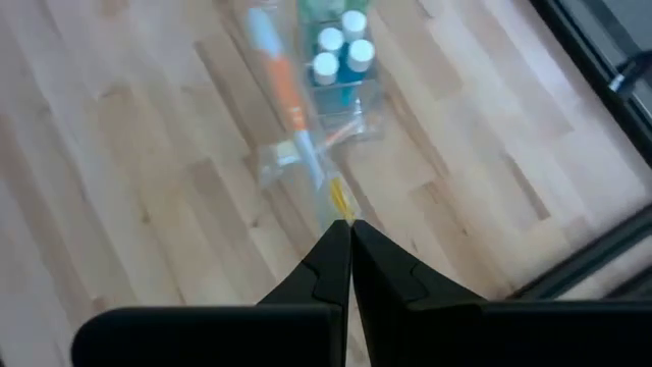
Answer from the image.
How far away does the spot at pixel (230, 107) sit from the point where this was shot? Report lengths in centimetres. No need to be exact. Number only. 39
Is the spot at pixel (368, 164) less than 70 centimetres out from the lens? Yep
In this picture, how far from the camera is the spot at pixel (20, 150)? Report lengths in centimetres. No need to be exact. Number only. 37
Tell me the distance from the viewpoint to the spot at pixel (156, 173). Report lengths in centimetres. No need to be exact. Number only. 37
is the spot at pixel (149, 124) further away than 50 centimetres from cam Nope
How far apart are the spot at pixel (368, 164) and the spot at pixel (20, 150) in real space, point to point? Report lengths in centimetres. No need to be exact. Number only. 39
